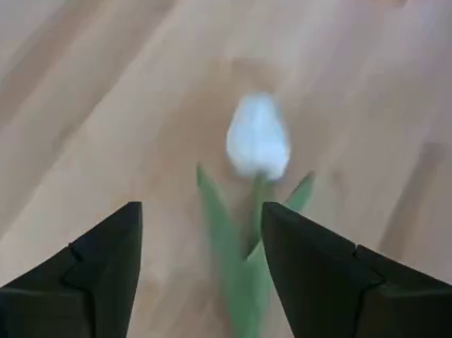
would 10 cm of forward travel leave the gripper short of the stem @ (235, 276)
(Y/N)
N
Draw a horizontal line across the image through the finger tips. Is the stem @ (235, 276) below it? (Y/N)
Y
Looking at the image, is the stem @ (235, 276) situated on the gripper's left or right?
right
